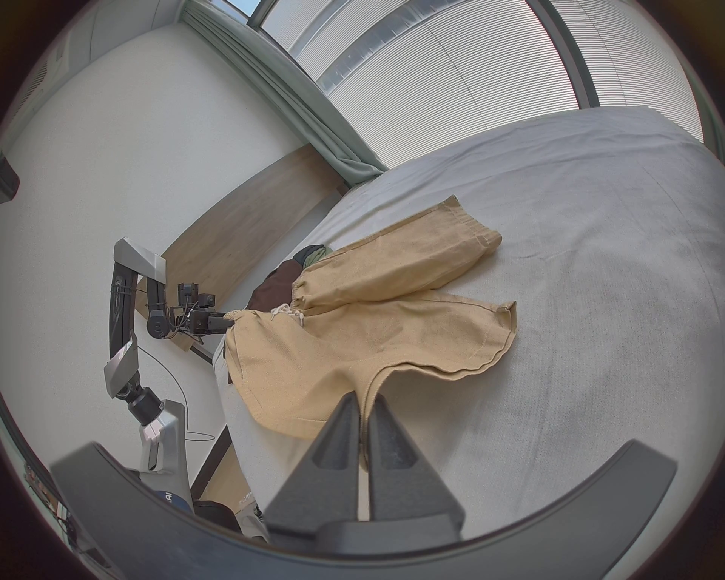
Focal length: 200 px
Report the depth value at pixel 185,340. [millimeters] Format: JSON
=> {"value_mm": 714}
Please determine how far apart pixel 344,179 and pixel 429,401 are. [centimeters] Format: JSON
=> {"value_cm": 154.2}
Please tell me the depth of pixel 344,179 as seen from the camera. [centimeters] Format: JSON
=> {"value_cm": 136.8}
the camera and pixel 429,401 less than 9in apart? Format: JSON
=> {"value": true}
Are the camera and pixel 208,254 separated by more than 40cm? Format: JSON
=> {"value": true}
